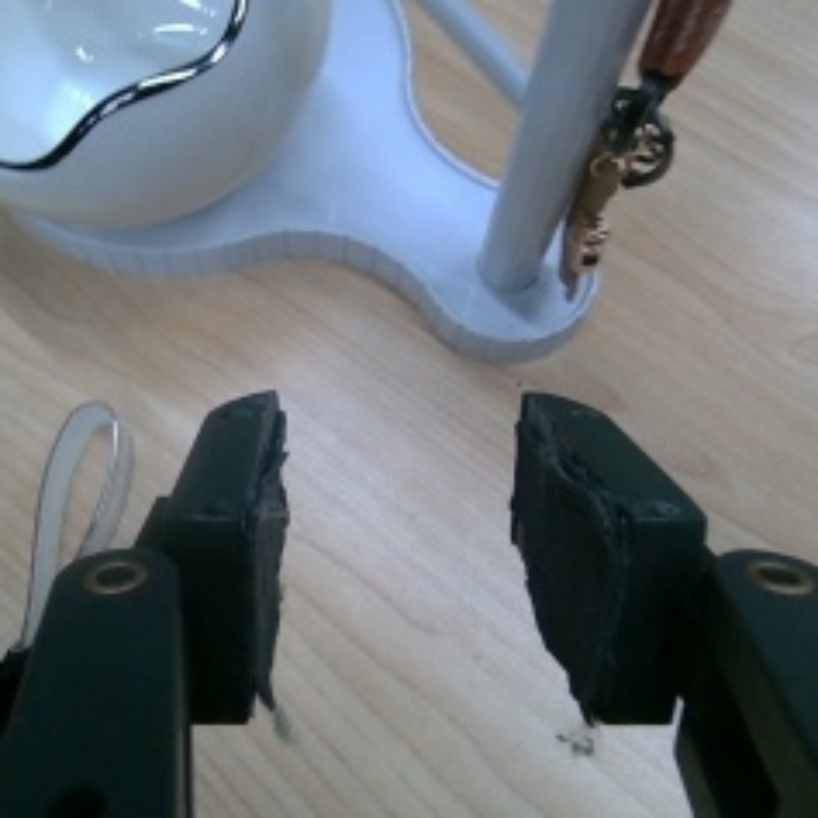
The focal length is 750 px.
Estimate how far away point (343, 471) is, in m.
0.235
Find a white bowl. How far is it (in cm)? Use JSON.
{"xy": [105, 108], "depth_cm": 17.8}
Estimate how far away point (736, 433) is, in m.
0.237
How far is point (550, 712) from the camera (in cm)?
20.9
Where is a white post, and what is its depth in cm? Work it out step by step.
Position in the image: (553, 125)
Endpoints: (522, 125), (586, 151)
Apparent size = sqrt((586 - 522)^2 + (151 - 125)^2) = 69 px
Physical size: about 1.7 cm
Distance = focal length * physical size / apparent size = 750 * 1.7 / 69 = 18.5 cm
